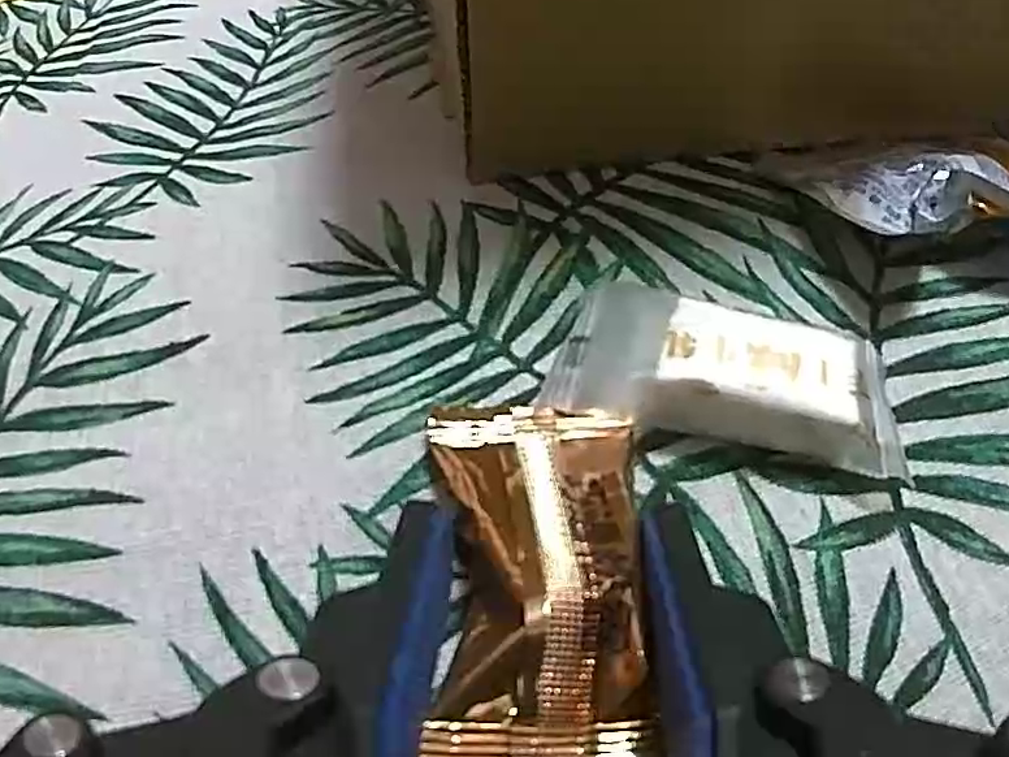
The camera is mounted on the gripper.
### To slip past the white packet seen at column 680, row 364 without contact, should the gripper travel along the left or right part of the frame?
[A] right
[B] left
[B] left

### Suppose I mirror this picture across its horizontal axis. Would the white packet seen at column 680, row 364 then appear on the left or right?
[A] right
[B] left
[A] right

